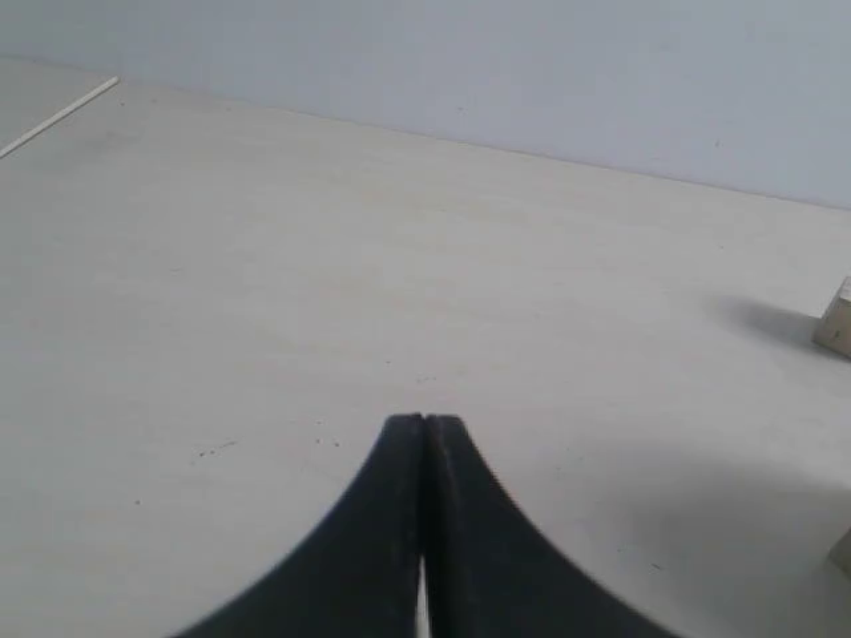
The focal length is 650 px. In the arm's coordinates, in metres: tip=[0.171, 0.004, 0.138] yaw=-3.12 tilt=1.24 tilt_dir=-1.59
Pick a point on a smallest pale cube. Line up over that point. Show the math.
Smallest pale cube: pixel (831, 335)
Where the gripper would land: below the image
Gap right in the image ≈ 0.304 m
Gap up in the image ≈ 0.259 m
Image right, in the arm's axes = (cos(yaw), sin(yaw)) = (cos(-3.12), sin(-3.12)) = (-1.000, -0.022)
Image up, in the arm's axes = (-sin(yaw), cos(yaw)) = (0.022, -1.000)
Move = gap right × image right + gap up × image up = 0.304 × (-1.000, -0.022) + 0.259 × (0.022, -1.000) = (-0.298, -0.266) m
New position = tip + move = (0.171, 0.004) + (-0.298, -0.266) = (-0.127, -0.262) m
Length of the move = √((-0.298)² + (-0.266)²) = 0.399 m
Already lined up (within 0.02 m)? 0.399 ≥ 0.02, so no
